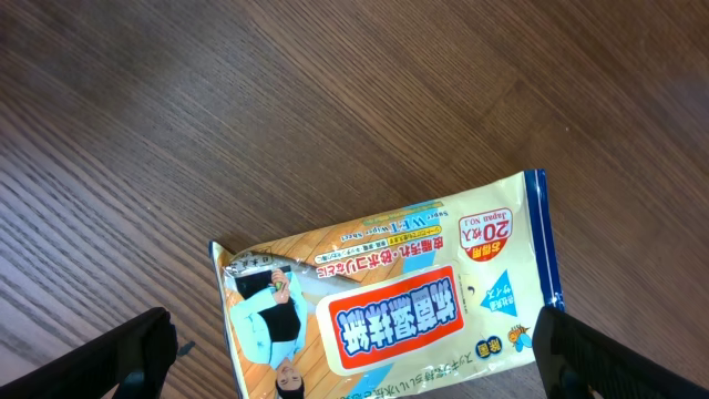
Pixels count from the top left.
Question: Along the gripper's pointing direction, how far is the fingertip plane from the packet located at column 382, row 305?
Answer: Roughly 3.7 in.

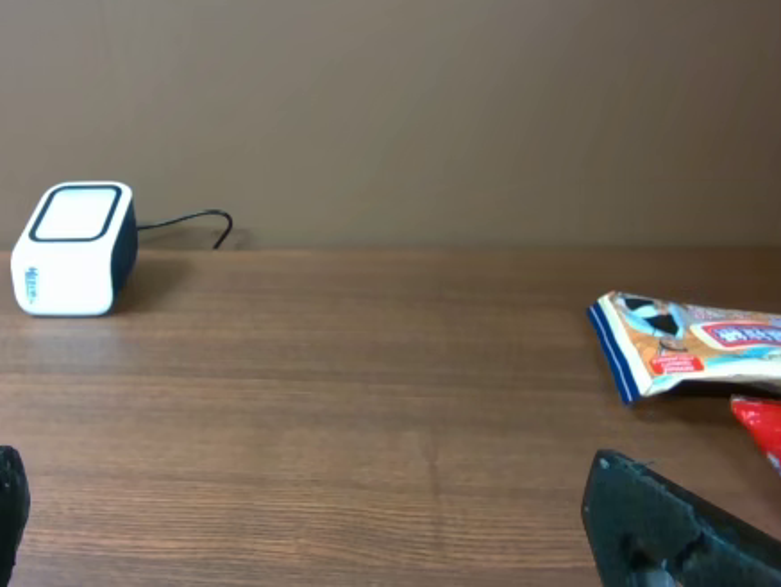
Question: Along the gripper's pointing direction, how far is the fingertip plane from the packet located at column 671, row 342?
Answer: Roughly 10.7 in.

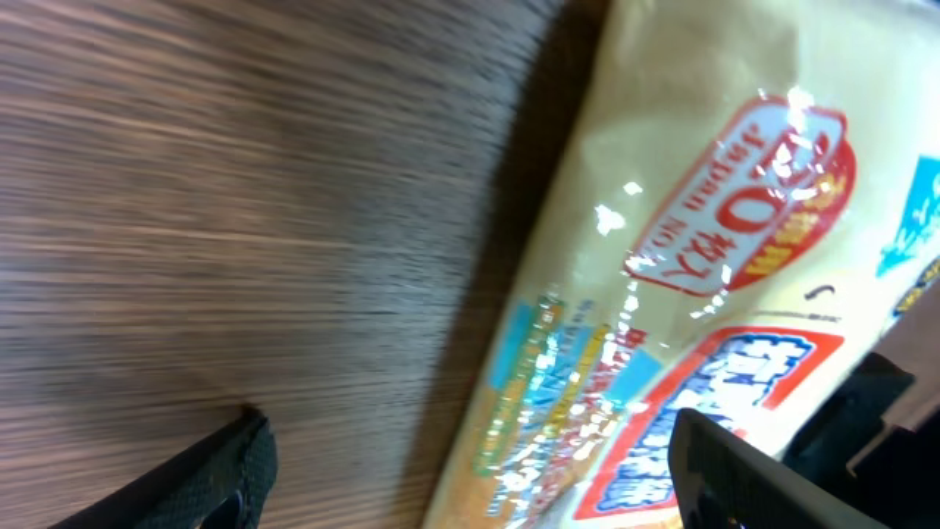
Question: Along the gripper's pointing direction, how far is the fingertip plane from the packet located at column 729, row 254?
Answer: Roughly 0.6 in.

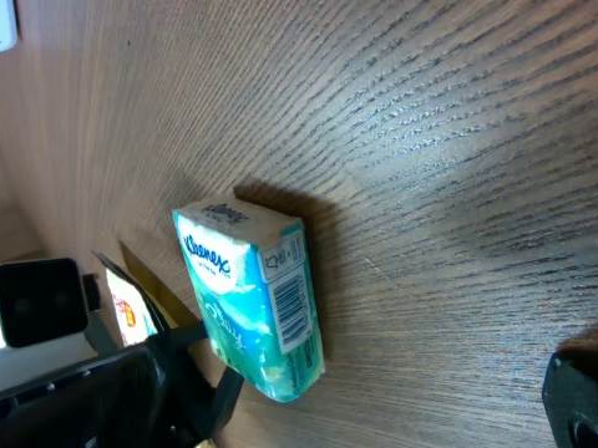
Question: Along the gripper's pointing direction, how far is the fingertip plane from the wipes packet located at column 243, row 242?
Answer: Roughly 1.5 in.

